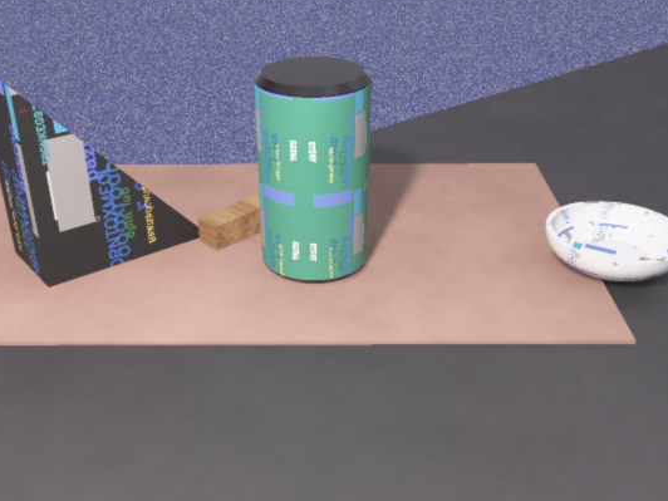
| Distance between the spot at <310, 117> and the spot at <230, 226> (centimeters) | 12 |
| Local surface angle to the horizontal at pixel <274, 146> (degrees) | 90 |
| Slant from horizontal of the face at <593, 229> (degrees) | 41 |
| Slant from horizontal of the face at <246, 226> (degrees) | 90 |
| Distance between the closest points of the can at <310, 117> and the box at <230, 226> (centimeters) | 2 |
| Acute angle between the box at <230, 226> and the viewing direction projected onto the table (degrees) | 44 |
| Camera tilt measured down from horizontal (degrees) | 28 |
